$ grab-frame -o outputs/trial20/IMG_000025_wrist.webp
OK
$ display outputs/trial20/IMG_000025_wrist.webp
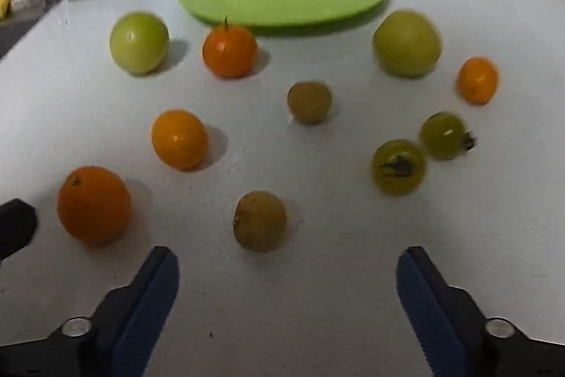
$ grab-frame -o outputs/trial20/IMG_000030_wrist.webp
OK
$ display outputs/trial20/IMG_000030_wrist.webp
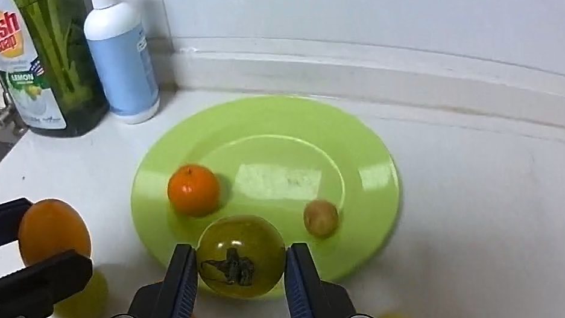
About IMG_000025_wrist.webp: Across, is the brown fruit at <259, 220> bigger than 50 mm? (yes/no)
No.

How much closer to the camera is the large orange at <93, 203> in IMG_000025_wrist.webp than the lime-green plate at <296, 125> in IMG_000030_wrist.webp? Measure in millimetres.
190 mm.

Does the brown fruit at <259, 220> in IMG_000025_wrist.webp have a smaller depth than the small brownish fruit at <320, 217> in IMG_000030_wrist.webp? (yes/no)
Yes.

